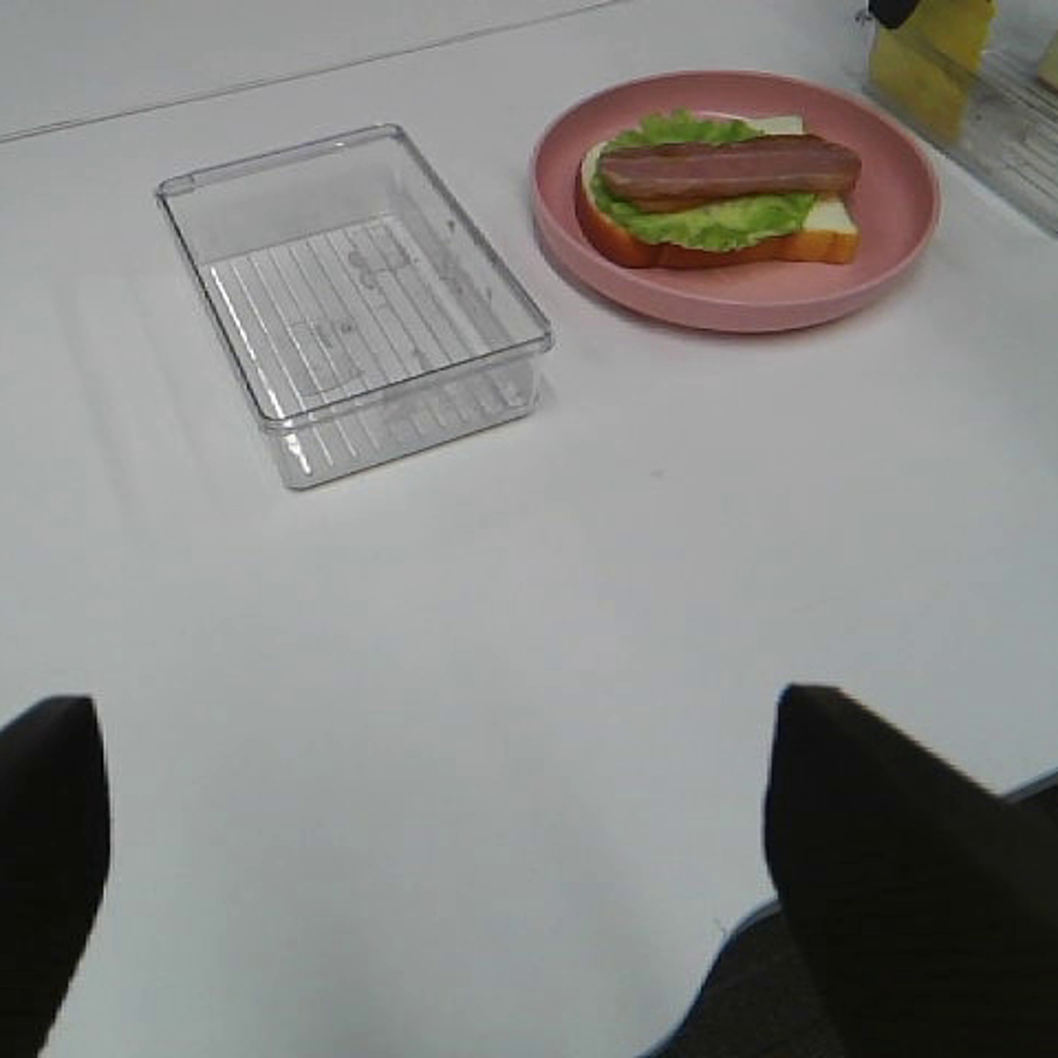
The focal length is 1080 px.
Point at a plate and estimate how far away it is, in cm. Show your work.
Location: (770, 296)
Endpoints: (534, 201), (937, 201)
Span in the image = 937 - 534 = 403 px
Physical span ≈ 20.3 cm
Distance from the camera = focal length · physical span / span in the image = 1080 · 20.3 / 403 = 54.4 cm
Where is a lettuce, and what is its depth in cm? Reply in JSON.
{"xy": [739, 221], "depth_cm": 55.3}
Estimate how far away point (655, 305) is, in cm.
52.9
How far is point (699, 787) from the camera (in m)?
0.380
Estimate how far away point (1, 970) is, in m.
0.094
